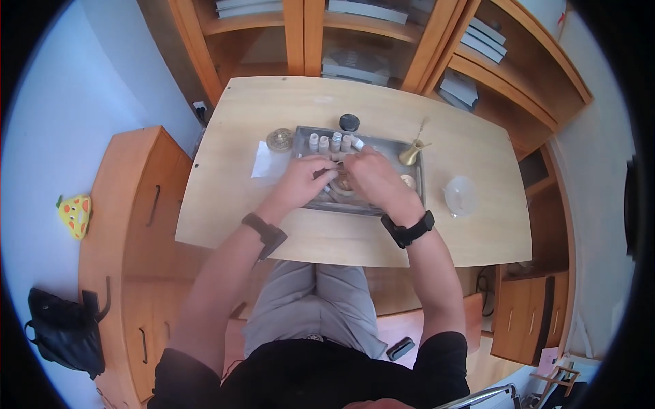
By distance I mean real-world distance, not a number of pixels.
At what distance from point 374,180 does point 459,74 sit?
71.4cm

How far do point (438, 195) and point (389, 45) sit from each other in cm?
67.6

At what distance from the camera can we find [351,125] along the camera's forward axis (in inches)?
18.30

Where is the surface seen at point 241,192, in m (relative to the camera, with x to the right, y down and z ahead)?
(-0.177, -0.033, 0.450)

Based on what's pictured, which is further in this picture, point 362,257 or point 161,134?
point 161,134

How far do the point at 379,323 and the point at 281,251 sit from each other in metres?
0.469

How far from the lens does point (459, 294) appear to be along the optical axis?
27.1 centimetres

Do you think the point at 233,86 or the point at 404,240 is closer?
the point at 404,240

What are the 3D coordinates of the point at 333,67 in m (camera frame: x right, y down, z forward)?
(0.047, -0.530, 0.669)

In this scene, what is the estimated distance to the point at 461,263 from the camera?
1.315 ft

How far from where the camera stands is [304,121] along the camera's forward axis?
0.507 m

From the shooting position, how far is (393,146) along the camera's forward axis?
1.625 ft

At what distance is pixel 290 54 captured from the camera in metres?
0.507

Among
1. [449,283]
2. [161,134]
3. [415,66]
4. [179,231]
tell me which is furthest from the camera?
[161,134]

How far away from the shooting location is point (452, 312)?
0.864 feet

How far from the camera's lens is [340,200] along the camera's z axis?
1.482 ft

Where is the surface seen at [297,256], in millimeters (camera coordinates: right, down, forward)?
(-48, 100, 420)

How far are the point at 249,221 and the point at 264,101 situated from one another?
1.212 feet

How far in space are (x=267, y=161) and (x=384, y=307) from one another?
102.2 cm

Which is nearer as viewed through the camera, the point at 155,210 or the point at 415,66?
the point at 415,66

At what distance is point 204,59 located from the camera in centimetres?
49.0

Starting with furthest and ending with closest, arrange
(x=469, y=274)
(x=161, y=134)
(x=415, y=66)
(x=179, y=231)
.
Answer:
1. (x=469, y=274)
2. (x=161, y=134)
3. (x=415, y=66)
4. (x=179, y=231)

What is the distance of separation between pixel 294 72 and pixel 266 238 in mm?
540
